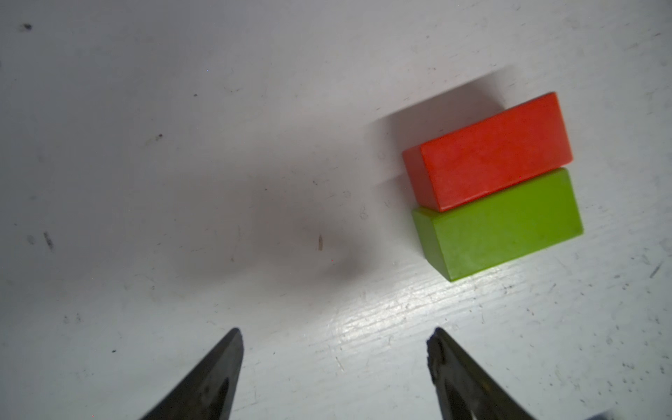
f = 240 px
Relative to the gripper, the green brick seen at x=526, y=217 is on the right.
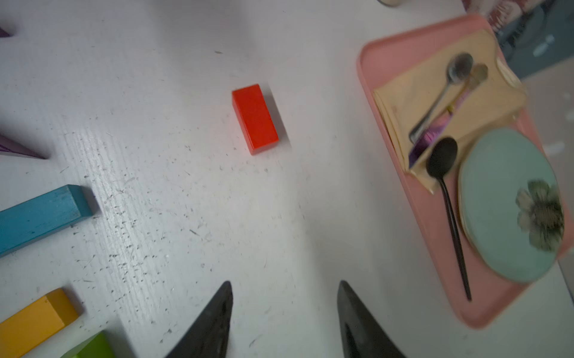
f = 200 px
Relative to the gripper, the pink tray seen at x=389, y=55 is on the right.
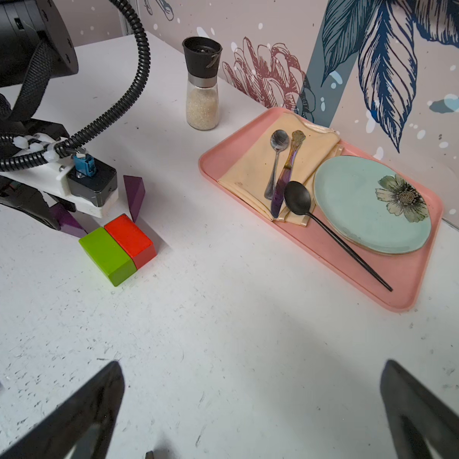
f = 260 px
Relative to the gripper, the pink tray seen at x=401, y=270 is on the right.
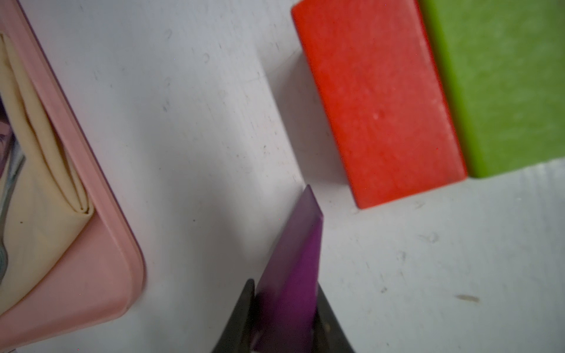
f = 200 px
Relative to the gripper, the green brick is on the right.
